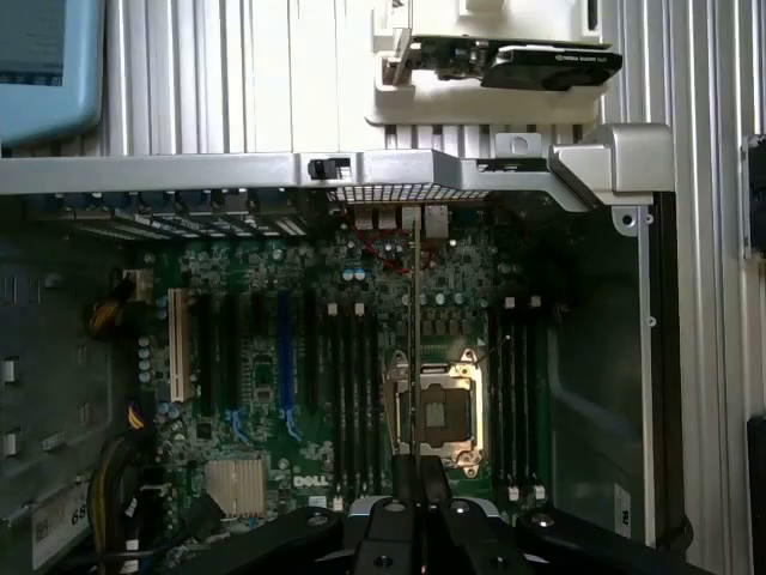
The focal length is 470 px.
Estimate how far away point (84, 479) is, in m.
0.308
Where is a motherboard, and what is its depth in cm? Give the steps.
Pixel: (275, 342)
Edges: (141, 384), (544, 357)
Size in the image = sqrt((544 - 141)**2 + (384 - 357)**2) = 404 px
True size ~ 32.1 cm
Distance from the camera = focal length * true size / size in the image = 470 * 32.1 / 404 = 37.3 cm
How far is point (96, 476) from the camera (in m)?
0.286
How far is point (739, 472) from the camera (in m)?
0.405
